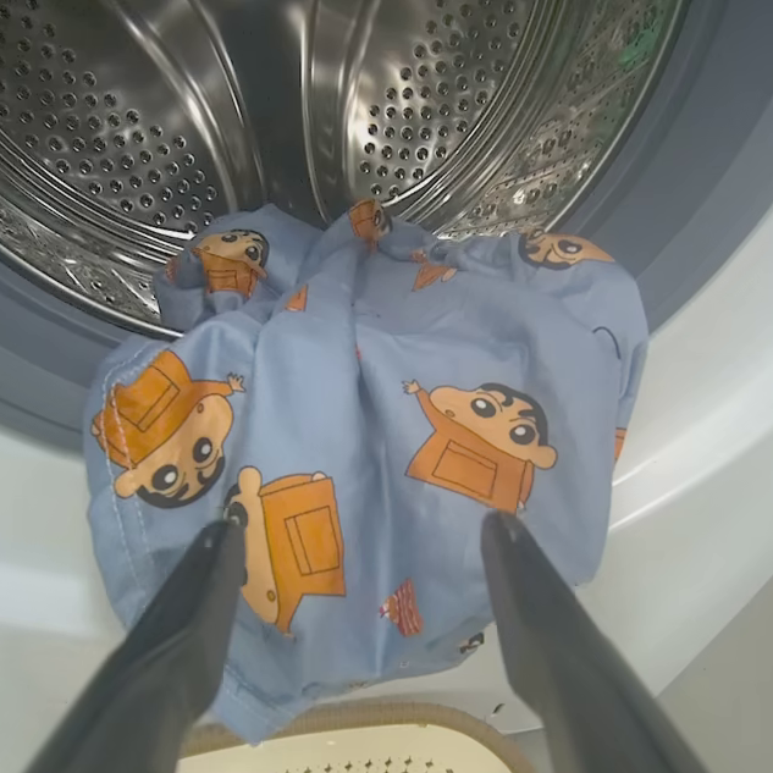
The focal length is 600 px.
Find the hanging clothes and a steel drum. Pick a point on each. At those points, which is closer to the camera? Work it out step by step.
Hanging clothes: pixel (357, 463), depth ~ 19.5 cm
Steel drum: pixel (185, 133), depth ~ 49.2 cm
Compare the depths: 19.5 < 49.2
Answer: hanging clothes
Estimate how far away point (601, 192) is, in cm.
26.0
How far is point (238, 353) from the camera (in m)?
0.20
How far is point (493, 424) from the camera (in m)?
0.20
